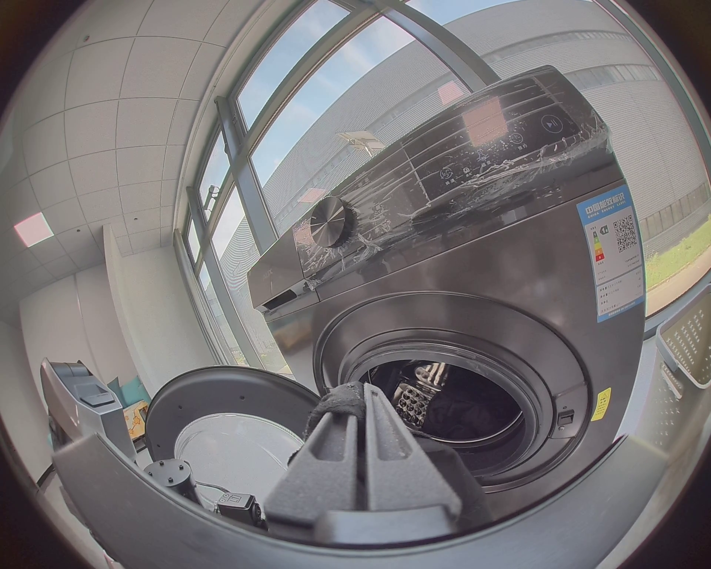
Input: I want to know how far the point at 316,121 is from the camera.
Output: approximately 91.0 cm
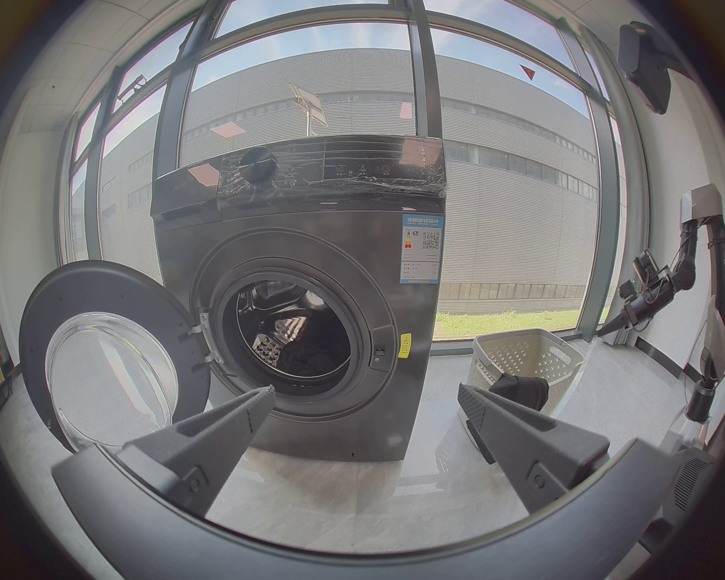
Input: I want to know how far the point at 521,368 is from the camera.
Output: approximately 65.1 cm
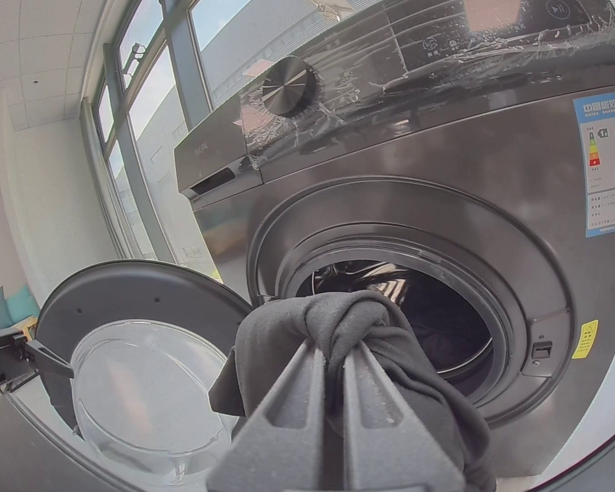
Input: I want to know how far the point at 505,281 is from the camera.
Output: approximately 17.9 cm
